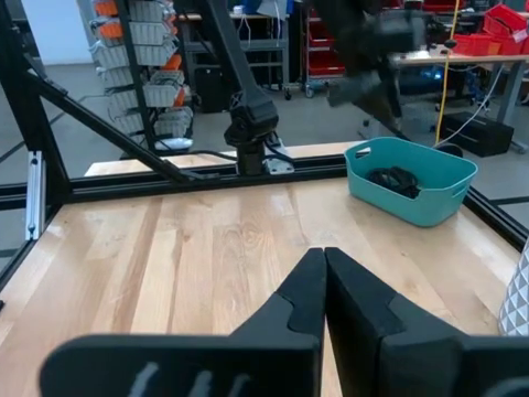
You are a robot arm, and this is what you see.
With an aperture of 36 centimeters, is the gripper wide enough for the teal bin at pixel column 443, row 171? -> yes
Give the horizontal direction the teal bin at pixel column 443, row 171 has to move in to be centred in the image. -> left
